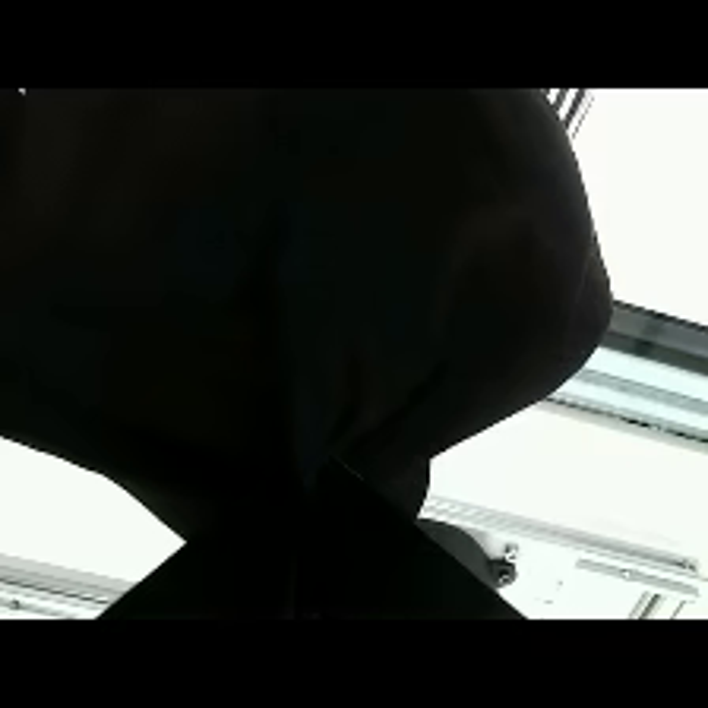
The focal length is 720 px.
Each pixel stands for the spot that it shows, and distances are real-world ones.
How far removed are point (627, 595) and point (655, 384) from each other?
15.7 centimetres

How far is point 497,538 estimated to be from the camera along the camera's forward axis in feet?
1.51

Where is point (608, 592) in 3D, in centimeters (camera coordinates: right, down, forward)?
(19.9, 13.2, 48.0)

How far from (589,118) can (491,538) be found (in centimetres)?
25.3

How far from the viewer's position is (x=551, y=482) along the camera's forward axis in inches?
17.45

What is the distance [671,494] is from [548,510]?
0.07m

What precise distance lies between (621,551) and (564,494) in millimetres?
62

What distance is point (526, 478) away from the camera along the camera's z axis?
44.2cm

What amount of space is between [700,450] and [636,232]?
0.477 feet

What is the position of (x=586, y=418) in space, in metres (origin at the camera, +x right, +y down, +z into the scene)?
(0.163, 0.015, 0.423)

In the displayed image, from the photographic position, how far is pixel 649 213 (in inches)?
14.43

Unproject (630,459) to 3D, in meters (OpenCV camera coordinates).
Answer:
(0.194, 0.040, 0.435)

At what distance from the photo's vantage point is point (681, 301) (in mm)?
388

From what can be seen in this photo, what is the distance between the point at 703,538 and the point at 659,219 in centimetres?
21.5

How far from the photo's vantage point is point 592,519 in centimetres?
45.6

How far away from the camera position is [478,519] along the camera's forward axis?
0.45 metres

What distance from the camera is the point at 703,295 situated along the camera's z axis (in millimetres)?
386

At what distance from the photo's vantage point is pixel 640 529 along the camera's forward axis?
45.9 centimetres
